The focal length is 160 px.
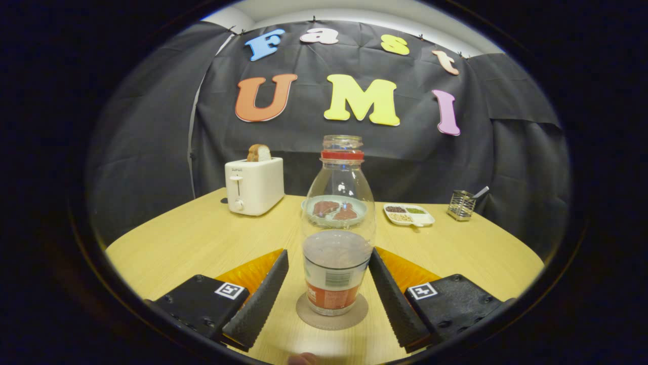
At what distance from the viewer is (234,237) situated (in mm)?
296

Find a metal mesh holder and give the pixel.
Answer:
[461,205]

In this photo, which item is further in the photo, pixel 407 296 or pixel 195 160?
pixel 195 160

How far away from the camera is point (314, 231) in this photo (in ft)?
0.358

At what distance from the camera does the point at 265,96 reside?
2.079 ft

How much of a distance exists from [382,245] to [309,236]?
27.2 centimetres

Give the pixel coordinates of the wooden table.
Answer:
(192,243)

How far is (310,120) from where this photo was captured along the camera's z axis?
0.662 meters

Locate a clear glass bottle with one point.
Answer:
[337,223]

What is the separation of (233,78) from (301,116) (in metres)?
0.531

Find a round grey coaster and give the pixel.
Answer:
(332, 322)

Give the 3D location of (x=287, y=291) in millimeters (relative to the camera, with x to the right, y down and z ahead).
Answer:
(-57, 170, 173)

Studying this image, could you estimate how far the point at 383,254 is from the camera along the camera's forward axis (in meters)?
0.125

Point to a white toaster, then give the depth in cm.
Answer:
(254, 185), 40.9 cm

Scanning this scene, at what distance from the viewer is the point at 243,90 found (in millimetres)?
615

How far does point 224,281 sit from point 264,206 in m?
0.386

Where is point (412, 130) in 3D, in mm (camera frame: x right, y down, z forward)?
(396, -292, 654)

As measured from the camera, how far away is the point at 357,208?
10.6cm

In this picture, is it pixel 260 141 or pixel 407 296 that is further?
pixel 260 141

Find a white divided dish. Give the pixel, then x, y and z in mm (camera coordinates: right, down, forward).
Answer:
(408, 214), at (252, 107, 466)

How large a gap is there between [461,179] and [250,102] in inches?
47.94

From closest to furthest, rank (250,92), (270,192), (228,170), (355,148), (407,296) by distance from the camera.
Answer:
1. (407,296)
2. (355,148)
3. (228,170)
4. (270,192)
5. (250,92)

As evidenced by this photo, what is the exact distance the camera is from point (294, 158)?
2.253 feet
